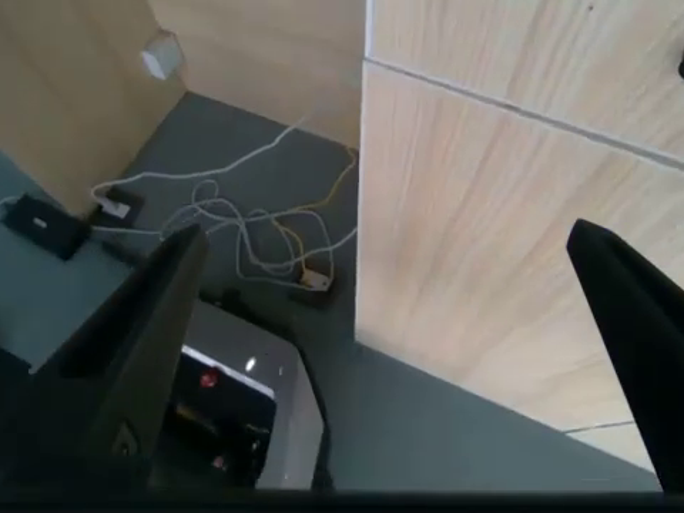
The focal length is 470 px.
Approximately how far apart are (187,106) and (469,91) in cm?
119.1

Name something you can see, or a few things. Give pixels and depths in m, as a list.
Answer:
- power adapter [46,225]: 1.200 m

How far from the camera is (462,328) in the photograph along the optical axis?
700 millimetres

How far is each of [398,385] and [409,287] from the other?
44.4 cm

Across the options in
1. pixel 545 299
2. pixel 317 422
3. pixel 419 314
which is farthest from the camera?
pixel 317 422

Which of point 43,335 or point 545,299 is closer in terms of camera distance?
point 545,299

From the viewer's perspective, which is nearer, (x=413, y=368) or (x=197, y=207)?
(x=413, y=368)

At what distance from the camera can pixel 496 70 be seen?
0.266 m

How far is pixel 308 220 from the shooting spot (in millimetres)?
1178

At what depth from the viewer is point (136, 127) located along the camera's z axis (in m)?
1.239

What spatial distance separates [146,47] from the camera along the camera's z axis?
1142 mm

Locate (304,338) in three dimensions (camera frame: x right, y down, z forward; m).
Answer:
(-0.085, 0.186, 1.074)

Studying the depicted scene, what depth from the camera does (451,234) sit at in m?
0.481

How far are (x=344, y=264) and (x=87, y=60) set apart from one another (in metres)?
0.720

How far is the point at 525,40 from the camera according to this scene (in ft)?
0.789

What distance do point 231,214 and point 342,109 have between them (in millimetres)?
385

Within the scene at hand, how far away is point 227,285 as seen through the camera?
1148 mm

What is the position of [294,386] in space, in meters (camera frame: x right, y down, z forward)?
(-0.090, 0.247, 0.892)
